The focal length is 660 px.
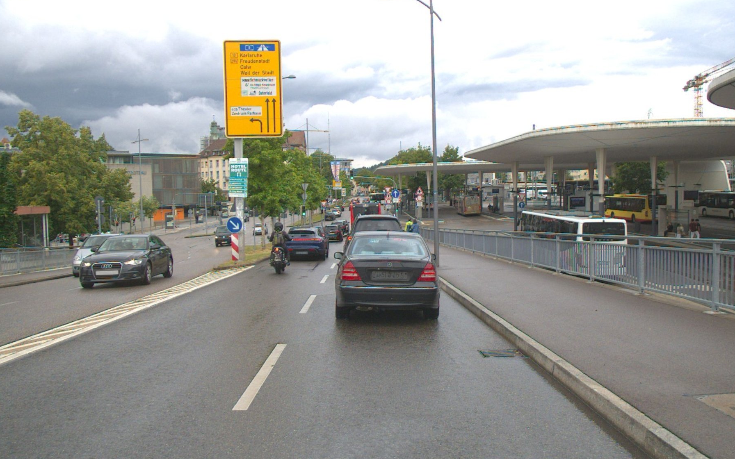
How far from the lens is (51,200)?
2148 inches

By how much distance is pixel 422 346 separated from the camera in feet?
27.5

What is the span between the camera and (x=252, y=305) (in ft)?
41.5

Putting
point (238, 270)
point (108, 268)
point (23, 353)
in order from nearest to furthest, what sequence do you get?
1. point (23, 353)
2. point (108, 268)
3. point (238, 270)

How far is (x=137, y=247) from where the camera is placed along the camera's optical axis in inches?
890

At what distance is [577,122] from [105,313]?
29648mm

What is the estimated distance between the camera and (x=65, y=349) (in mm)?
8236

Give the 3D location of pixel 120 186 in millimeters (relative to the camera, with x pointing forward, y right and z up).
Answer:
(62337, -23103, 3821)

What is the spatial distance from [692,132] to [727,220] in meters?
42.3

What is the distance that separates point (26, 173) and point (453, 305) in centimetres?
6171

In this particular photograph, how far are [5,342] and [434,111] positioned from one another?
15.0 metres

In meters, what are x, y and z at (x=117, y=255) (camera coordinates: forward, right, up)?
(19.55, -7.31, -0.74)

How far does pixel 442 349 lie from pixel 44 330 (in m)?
6.33

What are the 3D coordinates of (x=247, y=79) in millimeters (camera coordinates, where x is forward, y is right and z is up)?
(26544, -4816, 5721)

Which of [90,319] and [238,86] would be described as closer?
[90,319]

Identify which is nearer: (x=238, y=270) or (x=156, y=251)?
(x=156, y=251)

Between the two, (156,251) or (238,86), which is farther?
(238,86)

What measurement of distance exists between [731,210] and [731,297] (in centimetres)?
7366

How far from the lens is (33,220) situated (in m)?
53.5

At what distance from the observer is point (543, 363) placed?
7.36 m

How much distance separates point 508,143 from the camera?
45224mm

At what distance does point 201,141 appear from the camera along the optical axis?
2666 cm

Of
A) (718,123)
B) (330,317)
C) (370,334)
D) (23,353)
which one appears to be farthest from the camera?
(718,123)
